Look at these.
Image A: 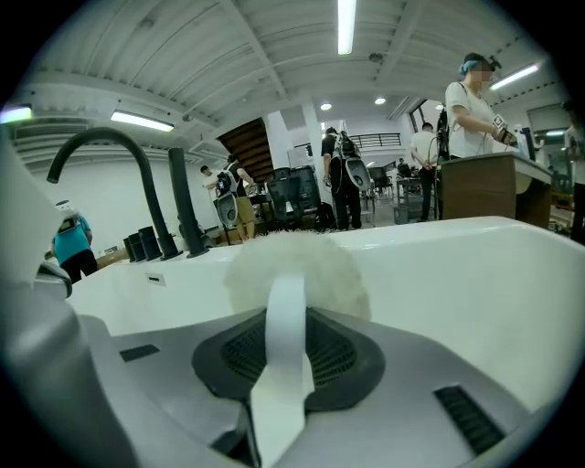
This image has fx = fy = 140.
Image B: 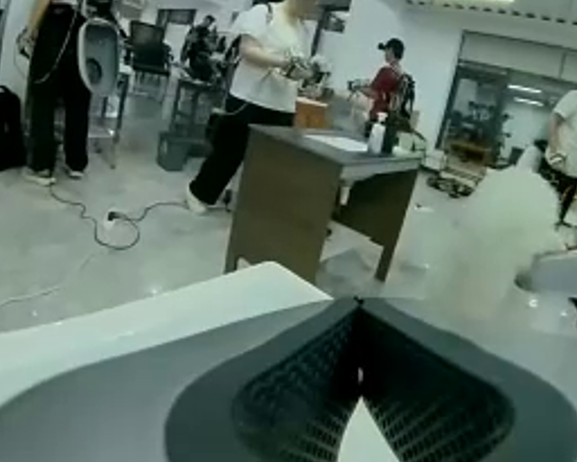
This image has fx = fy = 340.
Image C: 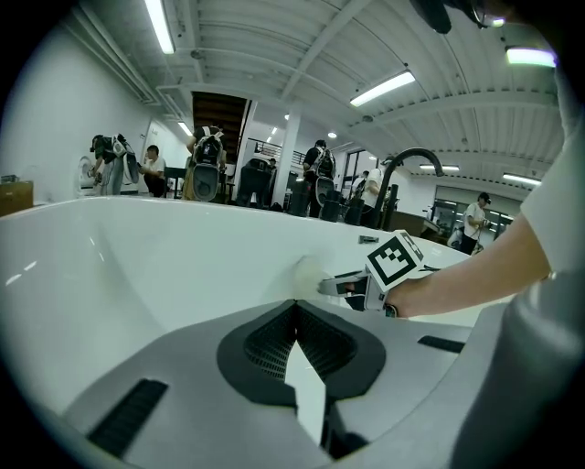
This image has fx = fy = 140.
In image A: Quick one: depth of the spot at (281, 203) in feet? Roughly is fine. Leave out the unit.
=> 7
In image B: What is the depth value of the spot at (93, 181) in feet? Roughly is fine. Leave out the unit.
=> 7
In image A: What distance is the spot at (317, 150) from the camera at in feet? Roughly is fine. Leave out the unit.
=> 7
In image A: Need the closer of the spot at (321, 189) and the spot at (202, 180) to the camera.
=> spot at (321, 189)
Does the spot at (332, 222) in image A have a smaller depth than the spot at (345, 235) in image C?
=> No.
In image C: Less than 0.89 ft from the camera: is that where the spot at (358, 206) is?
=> No.
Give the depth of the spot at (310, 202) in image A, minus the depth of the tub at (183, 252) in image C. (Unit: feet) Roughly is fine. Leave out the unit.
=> 8
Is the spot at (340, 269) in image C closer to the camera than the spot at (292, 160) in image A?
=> Yes.
